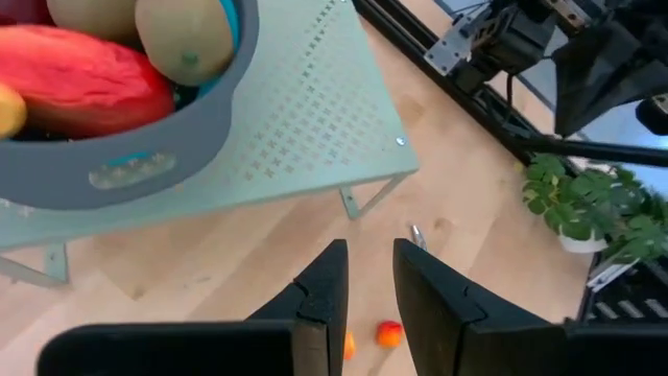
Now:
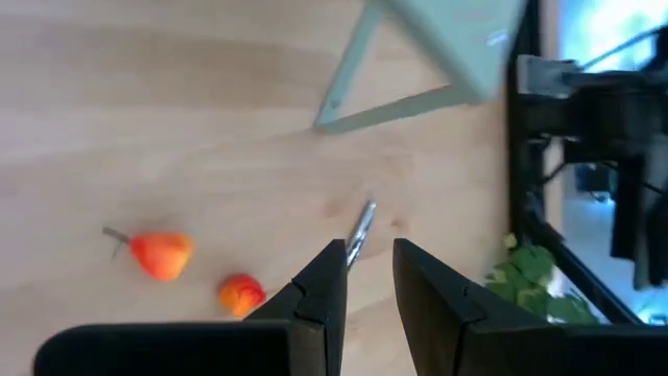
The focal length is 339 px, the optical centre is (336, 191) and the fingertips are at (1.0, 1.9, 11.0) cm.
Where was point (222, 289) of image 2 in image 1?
[379, 339]
